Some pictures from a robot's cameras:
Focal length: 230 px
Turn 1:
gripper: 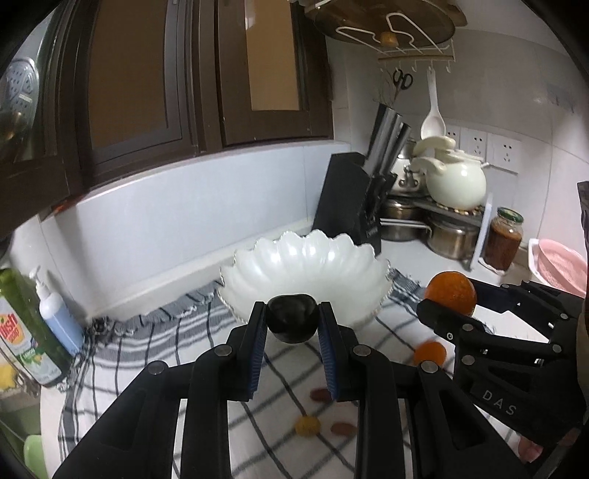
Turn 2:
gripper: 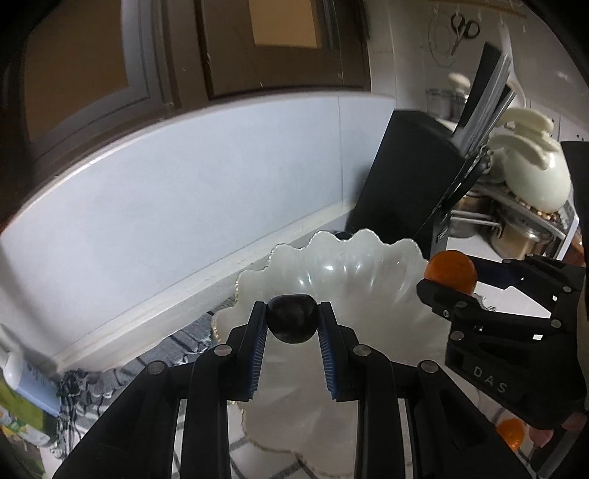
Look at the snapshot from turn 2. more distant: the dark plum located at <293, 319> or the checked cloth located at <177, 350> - the checked cloth
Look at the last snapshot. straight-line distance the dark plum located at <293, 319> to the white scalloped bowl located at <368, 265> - 21.1 cm
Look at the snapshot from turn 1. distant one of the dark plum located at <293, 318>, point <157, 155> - point <157, 155>
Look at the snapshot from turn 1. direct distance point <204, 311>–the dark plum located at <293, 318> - 32.4 cm
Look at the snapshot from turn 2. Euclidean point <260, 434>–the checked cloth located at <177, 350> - 17.6 cm
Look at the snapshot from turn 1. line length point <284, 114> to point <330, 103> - 18.3 cm
